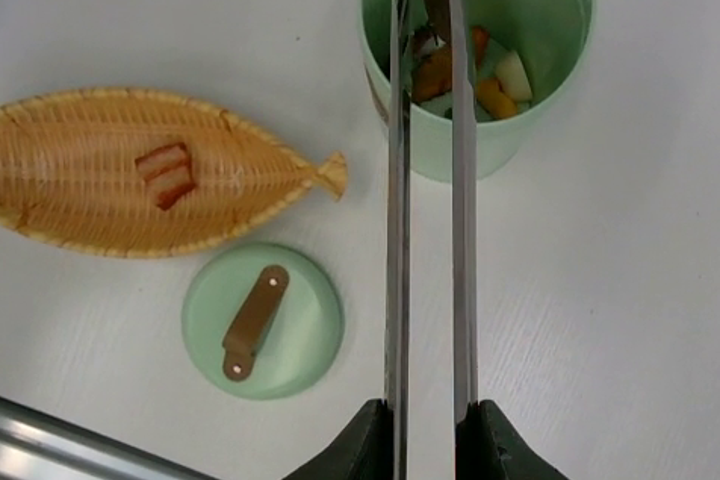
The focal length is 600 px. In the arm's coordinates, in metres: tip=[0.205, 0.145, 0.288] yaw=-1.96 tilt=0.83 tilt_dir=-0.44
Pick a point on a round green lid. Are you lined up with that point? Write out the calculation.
Round green lid: pixel (298, 342)
Going straight down, the gripper lands at: (415, 337)
Offset right in the image ≈ -0.078 m
Offset up in the image ≈ -0.003 m
Image right, in the arm's axes = (cos(yaw), sin(yaw)) = (cos(-1.96), sin(-1.96)) = (-0.379, -0.925)
Image up, in the arm's axes = (-sin(yaw), cos(yaw)) = (0.925, -0.379)
Move = offset right × image right + offset up × image up = -0.078 × (-0.379, -0.925) + (-0.003) × (0.925, -0.379) = (0.027, 0.073) m
Target = tip + move = (0.205, 0.145) + (0.027, 0.073) = (0.232, 0.218) m
Distance to move = √(0.027² + 0.073²) = 0.078 m
Lined up (within 0.02 m)? 0.078 ≥ 0.02, so no
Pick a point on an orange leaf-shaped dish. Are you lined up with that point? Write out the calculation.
Orange leaf-shaped dish: pixel (49, 171)
Going straight down, the gripper lands at: (415, 337)
Offset right in the image ≈ -0.247 m
Offset up in the image ≈ 0.112 m
Image right, in the arm's axes = (cos(yaw), sin(yaw)) = (cos(-1.96), sin(-1.96)) = (-0.379, -0.925)
Image up, in the arm's axes = (-sin(yaw), cos(yaw)) = (0.925, -0.379)
Move = offset right × image right + offset up × image up = -0.247 × (-0.379, -0.925) + 0.112 × (0.925, -0.379) = (0.197, 0.186) m
Target = tip + move = (0.205, 0.145) + (0.197, 0.186) = (0.402, 0.331) m
Distance to move = √(0.197² + 0.186²) = 0.271 m
Lined up (within 0.02 m)? 0.271 ≥ 0.02, so no
